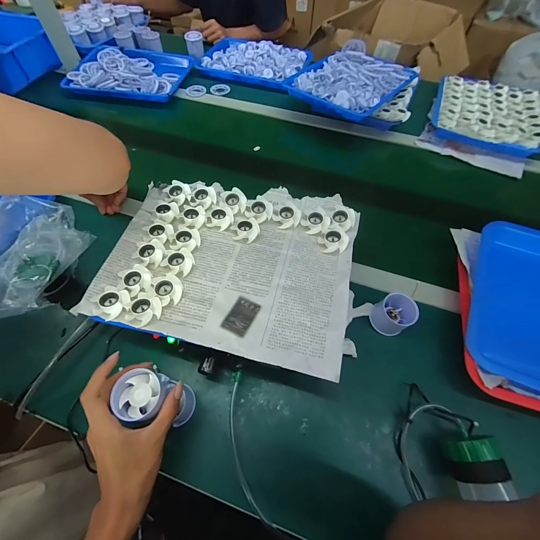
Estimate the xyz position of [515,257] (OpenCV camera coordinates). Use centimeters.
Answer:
(46.1, -2.3, 51.3)

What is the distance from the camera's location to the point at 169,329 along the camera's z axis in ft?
1.11

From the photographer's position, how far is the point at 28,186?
0.23 m

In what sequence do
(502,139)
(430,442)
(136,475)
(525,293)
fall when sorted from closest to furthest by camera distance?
1. (136,475)
2. (430,442)
3. (525,293)
4. (502,139)

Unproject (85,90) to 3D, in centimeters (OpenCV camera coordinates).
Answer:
(-52.6, -51.1, 77.6)

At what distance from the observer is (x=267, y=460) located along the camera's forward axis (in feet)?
1.15

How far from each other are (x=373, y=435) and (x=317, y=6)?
2.62 m

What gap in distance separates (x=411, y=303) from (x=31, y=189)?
0.47 m

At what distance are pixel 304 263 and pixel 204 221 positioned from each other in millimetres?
169

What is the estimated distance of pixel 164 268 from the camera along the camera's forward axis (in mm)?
391

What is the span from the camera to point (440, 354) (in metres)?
0.43

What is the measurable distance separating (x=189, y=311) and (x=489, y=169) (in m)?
0.77

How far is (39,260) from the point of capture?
45.5cm

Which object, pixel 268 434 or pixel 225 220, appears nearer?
pixel 268 434

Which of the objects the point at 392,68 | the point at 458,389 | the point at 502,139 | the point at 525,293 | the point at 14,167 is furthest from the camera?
the point at 392,68

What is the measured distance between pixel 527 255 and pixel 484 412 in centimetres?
29.6

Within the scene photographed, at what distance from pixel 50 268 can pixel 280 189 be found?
39.8cm

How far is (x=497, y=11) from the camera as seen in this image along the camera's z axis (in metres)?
1.73

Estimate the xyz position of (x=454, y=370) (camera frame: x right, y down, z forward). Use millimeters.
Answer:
(286, 156, 422)

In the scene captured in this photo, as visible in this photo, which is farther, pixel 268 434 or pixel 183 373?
pixel 183 373

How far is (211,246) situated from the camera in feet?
1.35

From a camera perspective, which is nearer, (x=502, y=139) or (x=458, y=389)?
(x=458, y=389)

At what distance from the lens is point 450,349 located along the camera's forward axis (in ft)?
1.43
